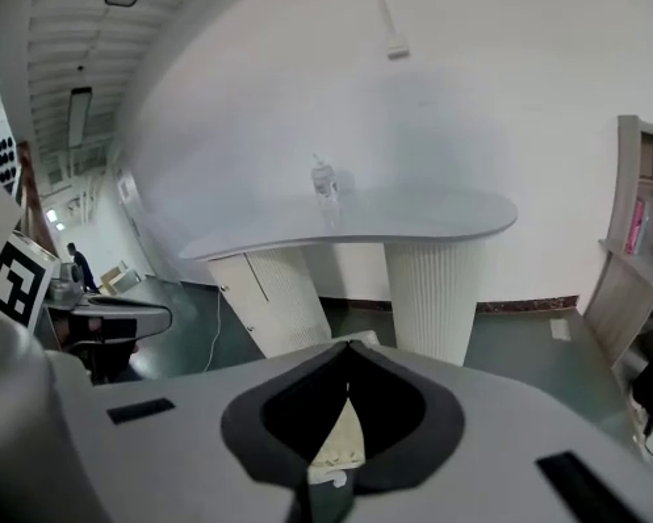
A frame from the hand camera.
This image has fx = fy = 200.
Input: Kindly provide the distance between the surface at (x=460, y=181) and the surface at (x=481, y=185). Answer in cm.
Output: 9 centimetres
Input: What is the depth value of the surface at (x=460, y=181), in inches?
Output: 25 inches
